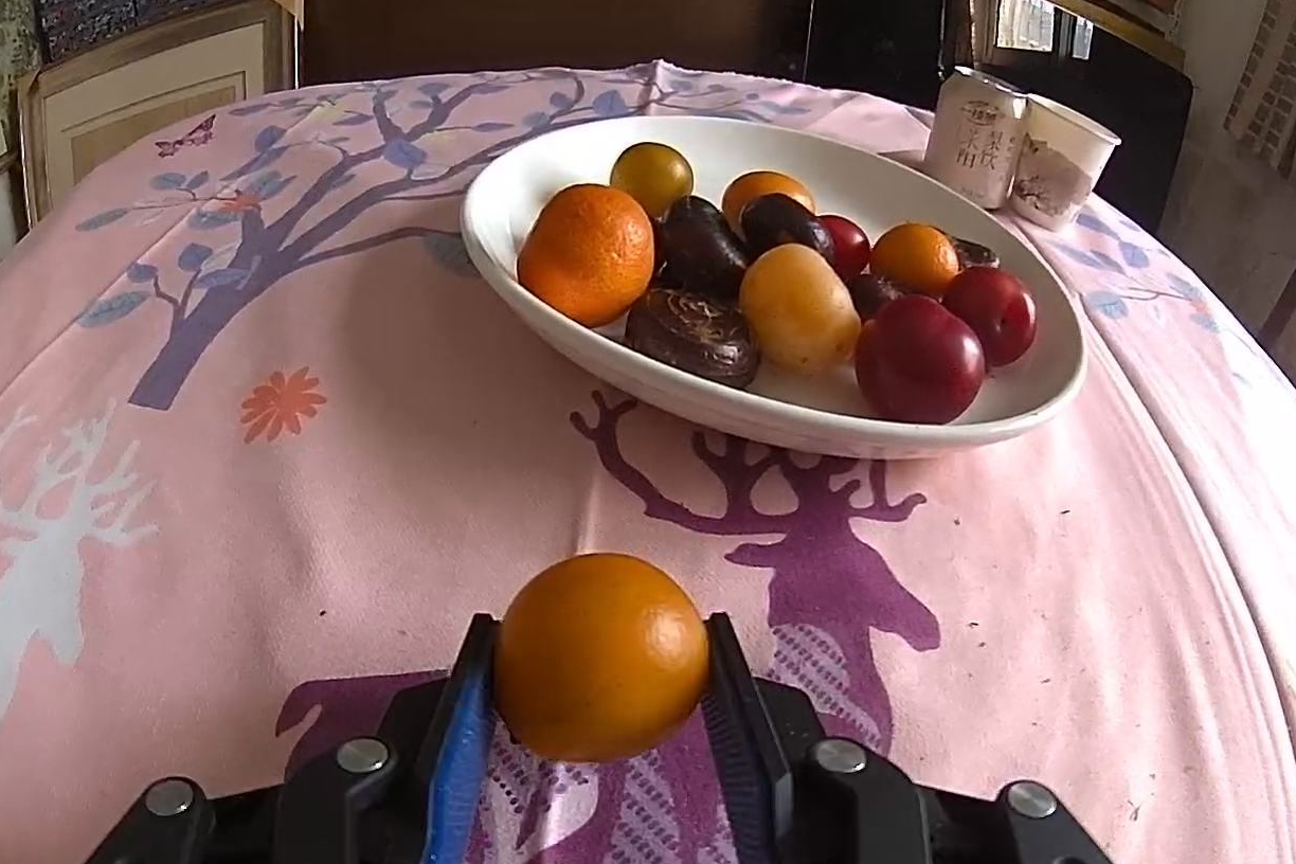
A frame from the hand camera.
- Is it true that the dark purple wrinkled fruit at (691, 333) is closer to the camera than the big orange at (604, 644)?
- No
- If a waterline drawn on the image rose steadily from its bottom edge, which of the big orange at (604, 644) or the dark purple wrinkled fruit at (691, 333) would it reach last?
- The dark purple wrinkled fruit
- Pulled directly away from the camera, would the dark purple wrinkled fruit at (691, 333) lead the way ahead of the big orange at (604, 644)?
- Yes
